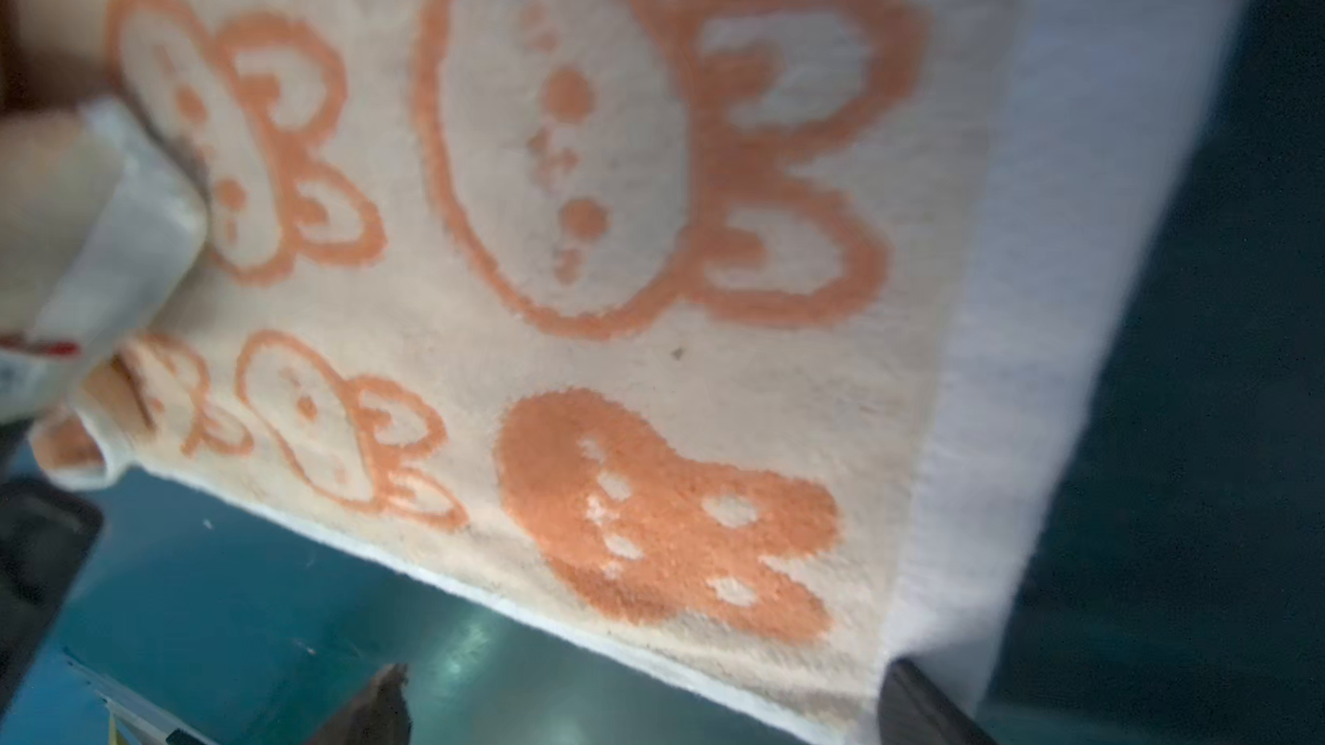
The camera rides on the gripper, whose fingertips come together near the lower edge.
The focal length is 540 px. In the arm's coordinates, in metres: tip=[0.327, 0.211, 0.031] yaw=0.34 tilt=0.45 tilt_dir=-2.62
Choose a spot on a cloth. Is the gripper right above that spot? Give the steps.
Cloth: at (639, 322)
Spot straight below the gripper: (658, 625)
Gap right in the picture ≈ -0.006 m
Gap up in the picture ≈ 0.059 m
Picture right, in the arm's axes = (cos(yaw), sin(yaw)) = (cos(0.34), sin(0.34)) = (0.943, 0.333)
Picture up, in the arm's axes = (-sin(yaw), cos(yaw)) = (-0.333, 0.943)
Move = gap right × picture right + gap up × picture up = -0.006 × (0.943, 0.333) + 0.059 × (-0.333, 0.943) = (-0.025, 0.054) m
Target = tip + move = (0.327, 0.211) + (-0.025, 0.054) = (0.302, 0.265) m
Distance to move = √((-0.025)² + 0.054²) = 0.060 m
Lined up (within 0.02 m)? 0.060 ≥ 0.02, so no
